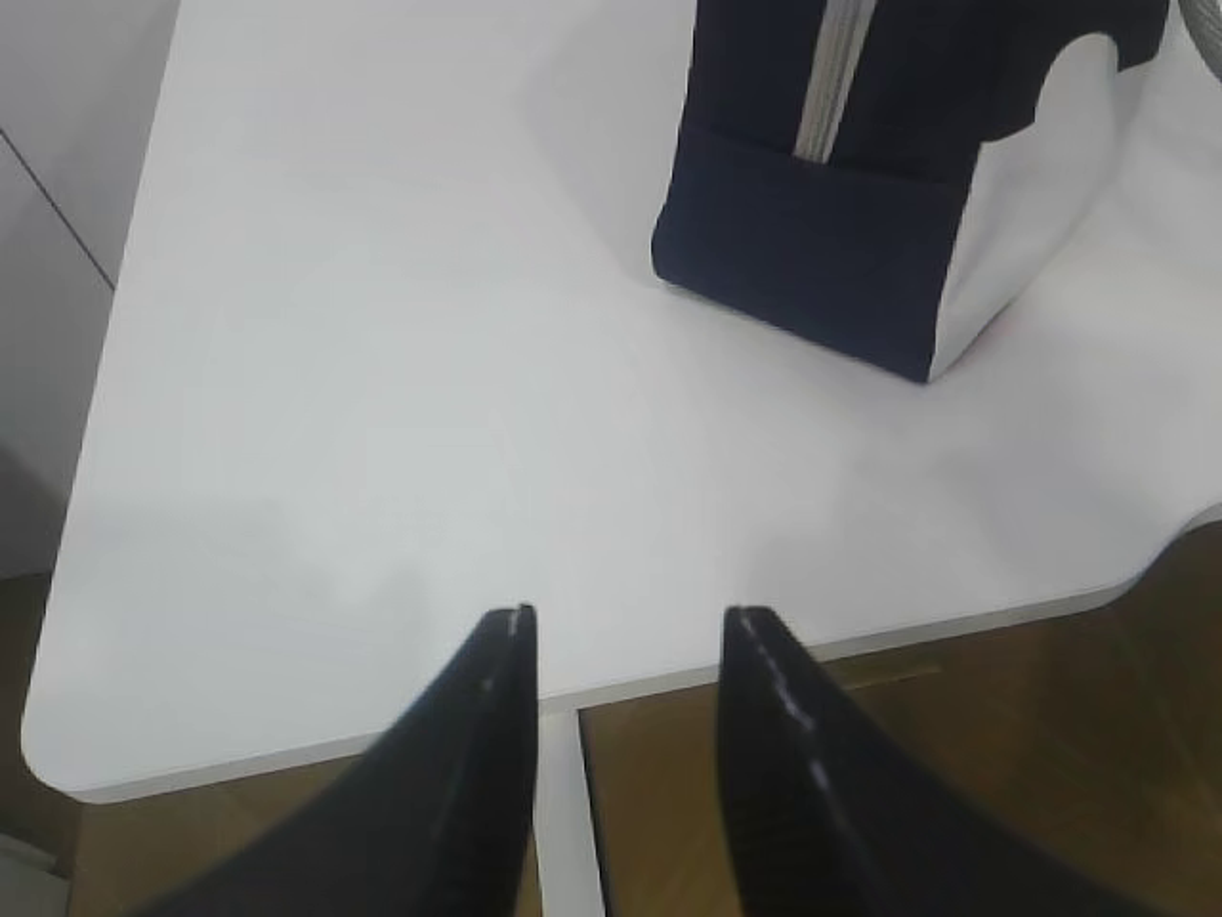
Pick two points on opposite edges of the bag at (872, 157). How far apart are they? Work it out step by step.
Physical span ~ 16.2 cm
Edge pixels: (682, 120), (1090, 200)
Span in pixels = sqrt((1090 - 682)**2 + (200 - 120)**2) = 416 px
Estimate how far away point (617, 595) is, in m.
0.351
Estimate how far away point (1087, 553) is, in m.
0.345
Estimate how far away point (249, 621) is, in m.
0.359
